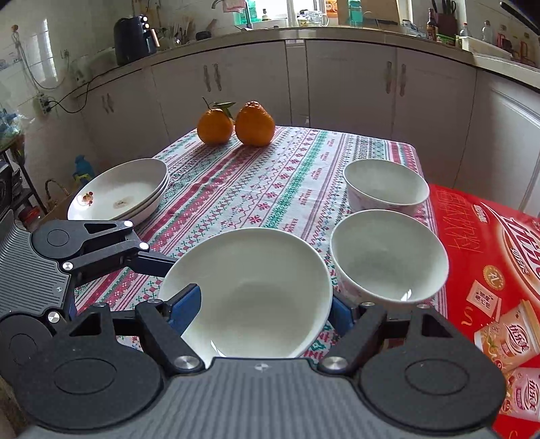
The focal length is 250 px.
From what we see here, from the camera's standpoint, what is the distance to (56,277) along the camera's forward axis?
113 mm

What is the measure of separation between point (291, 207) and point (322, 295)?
8.48 inches

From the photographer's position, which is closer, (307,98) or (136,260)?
(136,260)

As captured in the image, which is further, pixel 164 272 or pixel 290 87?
pixel 290 87

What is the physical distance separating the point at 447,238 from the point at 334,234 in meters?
0.198

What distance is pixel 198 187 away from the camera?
15.67 inches

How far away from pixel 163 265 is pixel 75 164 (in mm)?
1833

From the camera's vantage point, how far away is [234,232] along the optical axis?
6.95 inches

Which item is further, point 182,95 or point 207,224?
point 182,95

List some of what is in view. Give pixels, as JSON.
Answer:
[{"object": "red carton", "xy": [500, 263]}]

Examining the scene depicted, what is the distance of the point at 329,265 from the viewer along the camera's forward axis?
257 mm

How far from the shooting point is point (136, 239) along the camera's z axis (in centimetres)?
18.1

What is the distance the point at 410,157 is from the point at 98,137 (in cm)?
200.5

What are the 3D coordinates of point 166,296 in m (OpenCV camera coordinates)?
(-0.059, 0.040, 0.145)

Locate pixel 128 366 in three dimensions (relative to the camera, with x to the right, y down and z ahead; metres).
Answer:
(-0.032, 0.033, 0.048)

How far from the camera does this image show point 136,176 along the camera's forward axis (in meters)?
0.416

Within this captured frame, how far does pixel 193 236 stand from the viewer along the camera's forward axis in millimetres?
312

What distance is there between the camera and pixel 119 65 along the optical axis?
1.101 metres
